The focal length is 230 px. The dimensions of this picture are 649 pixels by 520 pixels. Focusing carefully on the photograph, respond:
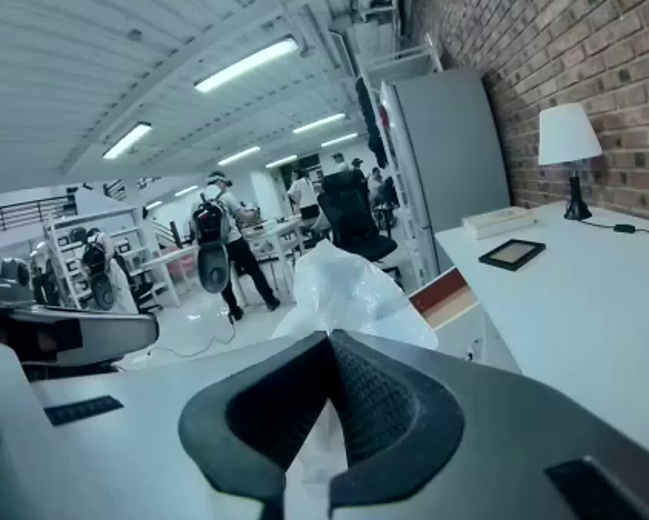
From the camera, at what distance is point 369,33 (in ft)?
5.683

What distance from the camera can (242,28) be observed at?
4.670 ft

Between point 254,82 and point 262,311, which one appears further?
point 254,82

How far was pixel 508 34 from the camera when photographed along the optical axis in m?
0.547

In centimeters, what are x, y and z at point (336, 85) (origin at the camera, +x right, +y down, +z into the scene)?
(17.0, -297.8, 329.1)

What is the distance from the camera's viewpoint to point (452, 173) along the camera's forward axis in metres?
1.090

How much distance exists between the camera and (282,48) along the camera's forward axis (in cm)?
166.3

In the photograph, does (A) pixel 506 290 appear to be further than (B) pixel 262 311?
No

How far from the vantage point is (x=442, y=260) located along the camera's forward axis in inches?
50.18

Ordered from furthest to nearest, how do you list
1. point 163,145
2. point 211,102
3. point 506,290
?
point 163,145 > point 211,102 > point 506,290

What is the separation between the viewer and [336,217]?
2254mm

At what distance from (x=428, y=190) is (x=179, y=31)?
2.620 metres

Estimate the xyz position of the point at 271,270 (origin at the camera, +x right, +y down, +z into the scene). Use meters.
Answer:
(-0.695, 0.140, 3.057)

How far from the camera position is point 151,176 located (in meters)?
3.888

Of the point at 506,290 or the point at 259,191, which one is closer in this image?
the point at 506,290

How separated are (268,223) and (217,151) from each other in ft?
8.896

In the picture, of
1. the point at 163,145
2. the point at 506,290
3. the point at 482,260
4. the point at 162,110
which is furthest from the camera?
the point at 163,145

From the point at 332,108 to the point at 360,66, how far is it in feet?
8.199

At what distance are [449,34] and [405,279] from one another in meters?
2.070

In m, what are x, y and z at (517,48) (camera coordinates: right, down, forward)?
(0.839, -0.871, 0.550)

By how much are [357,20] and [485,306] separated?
276.7 centimetres

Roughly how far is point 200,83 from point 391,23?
2140 millimetres

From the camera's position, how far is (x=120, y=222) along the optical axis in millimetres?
3554
